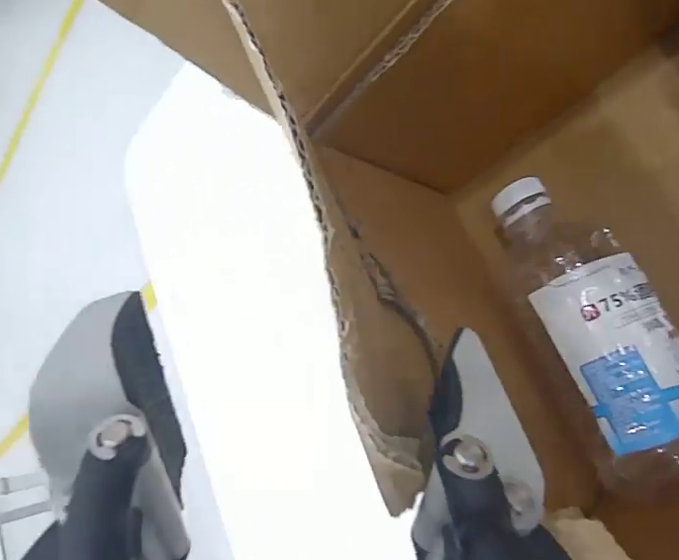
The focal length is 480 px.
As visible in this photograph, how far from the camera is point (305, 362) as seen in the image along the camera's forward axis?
440 millimetres

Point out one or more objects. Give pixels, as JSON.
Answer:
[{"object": "clear bottle", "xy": [623, 345]}]

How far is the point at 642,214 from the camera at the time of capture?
0.280 meters

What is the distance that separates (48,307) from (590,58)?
2.533 metres

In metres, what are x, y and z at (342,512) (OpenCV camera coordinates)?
(0.004, 0.207, 0.405)

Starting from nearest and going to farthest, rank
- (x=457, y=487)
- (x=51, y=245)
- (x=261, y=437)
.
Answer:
(x=457, y=487), (x=261, y=437), (x=51, y=245)

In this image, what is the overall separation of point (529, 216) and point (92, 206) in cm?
206.9

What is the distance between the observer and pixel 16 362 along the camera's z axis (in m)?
2.499

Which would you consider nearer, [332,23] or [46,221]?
[332,23]

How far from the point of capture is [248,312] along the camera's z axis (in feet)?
1.603

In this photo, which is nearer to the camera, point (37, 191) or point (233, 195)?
point (233, 195)

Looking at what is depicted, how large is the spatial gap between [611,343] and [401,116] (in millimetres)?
155

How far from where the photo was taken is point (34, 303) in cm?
233.8

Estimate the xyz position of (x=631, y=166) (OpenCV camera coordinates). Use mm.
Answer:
(165, -64, 285)

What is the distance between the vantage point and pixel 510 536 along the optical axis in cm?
7.4

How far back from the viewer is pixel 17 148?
2.508 meters

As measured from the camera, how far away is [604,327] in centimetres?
24.1

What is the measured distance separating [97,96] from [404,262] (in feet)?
7.040
